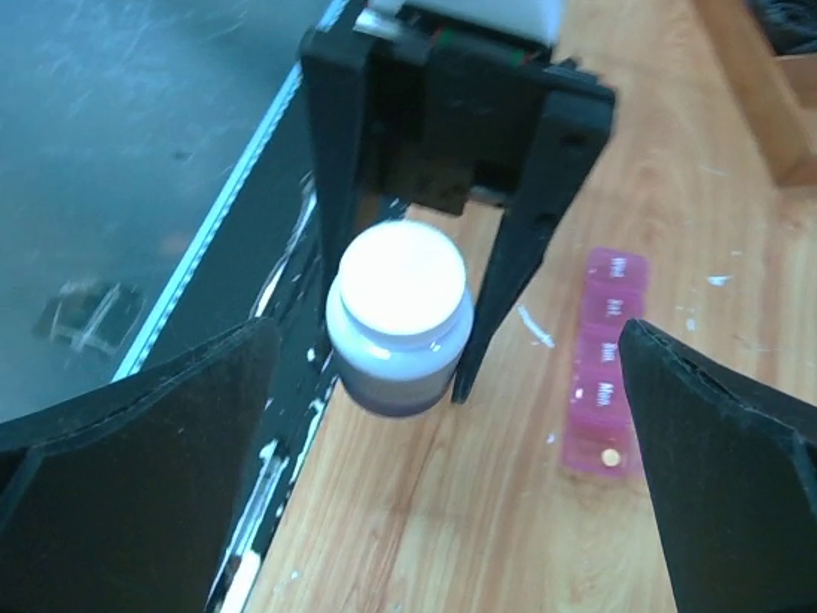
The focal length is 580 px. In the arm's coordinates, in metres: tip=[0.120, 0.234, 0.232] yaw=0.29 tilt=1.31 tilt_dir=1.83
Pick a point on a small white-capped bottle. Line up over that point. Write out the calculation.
Small white-capped bottle: pixel (398, 296)
Spot straight below the gripper: (440, 372)
Error right in the image: about -0.014 m
Error up in the image: about 0.017 m
Image right, in the arm's axes = (cos(yaw), sin(yaw)) = (cos(0.29), sin(0.29)) = (0.958, 0.286)
Image up, in the arm's axes = (-sin(yaw), cos(yaw)) = (-0.286, 0.958)
Move = error right * image right + error up * image up = -0.014 * (0.958, 0.286) + 0.017 * (-0.286, 0.958) = (-0.018, 0.012) m
Target = tip + move = (0.120, 0.234) + (-0.018, 0.012) = (0.102, 0.246) m
Distance to move = sqrt((-0.018)^2 + 0.012^2) = 0.022 m
Lined up before the move (within 0.02 m)? 0.022 >= 0.02, so no
